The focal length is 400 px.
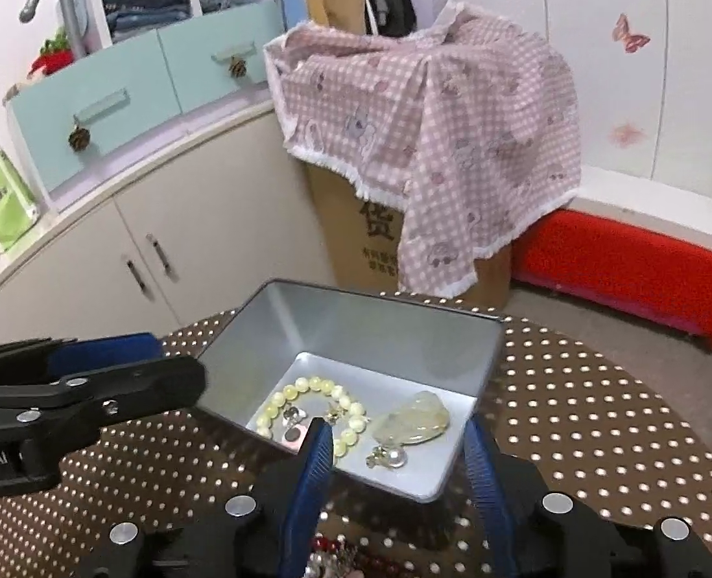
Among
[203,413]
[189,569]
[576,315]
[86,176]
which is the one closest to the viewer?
[189,569]

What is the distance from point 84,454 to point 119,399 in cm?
22.8

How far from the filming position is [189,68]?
32.72 inches

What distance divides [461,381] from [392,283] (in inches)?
35.65

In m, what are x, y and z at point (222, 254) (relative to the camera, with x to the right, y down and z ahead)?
(-0.334, -0.089, 0.962)

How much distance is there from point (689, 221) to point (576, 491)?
44.35 inches

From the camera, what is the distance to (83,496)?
218 millimetres

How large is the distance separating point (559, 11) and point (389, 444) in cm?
141.0

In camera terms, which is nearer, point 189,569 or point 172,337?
point 189,569

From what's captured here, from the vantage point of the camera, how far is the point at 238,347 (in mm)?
228

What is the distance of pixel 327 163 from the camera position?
0.932m

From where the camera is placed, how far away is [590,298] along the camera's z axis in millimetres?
1141

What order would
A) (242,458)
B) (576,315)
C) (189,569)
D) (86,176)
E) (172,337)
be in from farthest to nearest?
(576,315) → (86,176) → (172,337) → (242,458) → (189,569)

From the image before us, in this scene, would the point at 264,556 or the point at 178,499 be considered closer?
the point at 264,556

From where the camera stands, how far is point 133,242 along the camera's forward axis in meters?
0.767

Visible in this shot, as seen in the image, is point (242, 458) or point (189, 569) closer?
point (189, 569)

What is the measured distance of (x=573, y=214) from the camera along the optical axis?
1.044 metres

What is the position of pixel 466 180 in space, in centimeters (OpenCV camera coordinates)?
(22.4, -23.0, 79.2)

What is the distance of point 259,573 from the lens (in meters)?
0.058

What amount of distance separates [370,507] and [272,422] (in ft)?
0.346

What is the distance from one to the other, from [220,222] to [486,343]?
86.3 centimetres

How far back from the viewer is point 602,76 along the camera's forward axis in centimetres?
100.7

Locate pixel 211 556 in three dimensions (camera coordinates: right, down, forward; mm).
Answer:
(-27, 47, 57)
